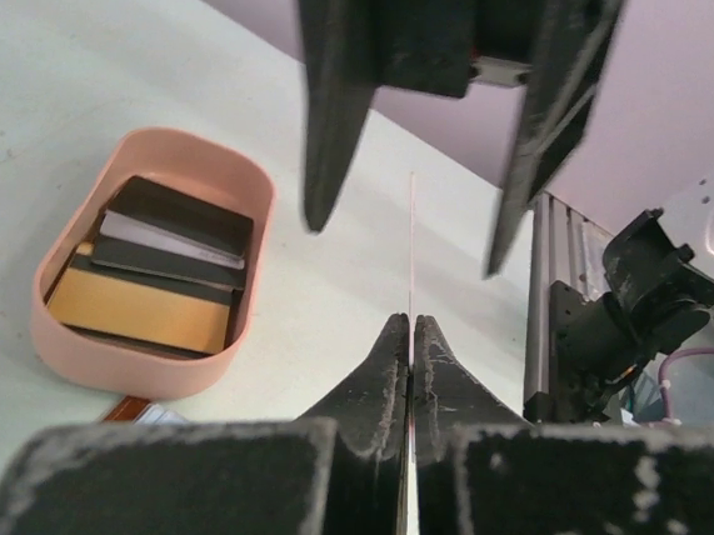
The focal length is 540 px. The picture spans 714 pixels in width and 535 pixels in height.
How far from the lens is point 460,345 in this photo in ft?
1.407

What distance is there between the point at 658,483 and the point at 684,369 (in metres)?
0.637

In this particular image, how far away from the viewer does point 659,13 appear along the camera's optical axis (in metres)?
0.565

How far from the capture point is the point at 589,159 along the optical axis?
0.683 metres

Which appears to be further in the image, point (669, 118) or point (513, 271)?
point (669, 118)

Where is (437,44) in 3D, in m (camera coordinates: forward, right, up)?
(0.199, 0.031, 0.084)

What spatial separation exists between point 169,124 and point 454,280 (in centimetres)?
27.7

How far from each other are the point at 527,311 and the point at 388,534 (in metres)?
0.473

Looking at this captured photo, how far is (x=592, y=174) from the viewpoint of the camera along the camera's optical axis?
69.3 cm

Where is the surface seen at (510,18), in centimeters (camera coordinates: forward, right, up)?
(19.1, 5.7, 9.2)

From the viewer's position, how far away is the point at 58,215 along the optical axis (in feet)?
1.147

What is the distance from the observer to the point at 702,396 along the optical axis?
20.98 inches

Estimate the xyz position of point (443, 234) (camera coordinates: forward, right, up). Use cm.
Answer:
(53.4, 8.8, 3.3)

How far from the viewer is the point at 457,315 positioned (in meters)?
0.454

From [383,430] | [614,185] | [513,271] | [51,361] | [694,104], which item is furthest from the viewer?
[614,185]

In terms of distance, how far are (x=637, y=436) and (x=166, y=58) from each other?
57.6 centimetres

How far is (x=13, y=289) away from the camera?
0.304m

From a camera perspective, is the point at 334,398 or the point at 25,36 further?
the point at 25,36

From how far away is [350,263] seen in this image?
44.1 centimetres

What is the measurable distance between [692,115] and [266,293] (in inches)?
22.28

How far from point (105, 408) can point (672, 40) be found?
0.658 m

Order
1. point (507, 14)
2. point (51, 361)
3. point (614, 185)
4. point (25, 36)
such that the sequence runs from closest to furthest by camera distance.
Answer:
point (507, 14), point (51, 361), point (25, 36), point (614, 185)

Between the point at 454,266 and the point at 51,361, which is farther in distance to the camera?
the point at 454,266
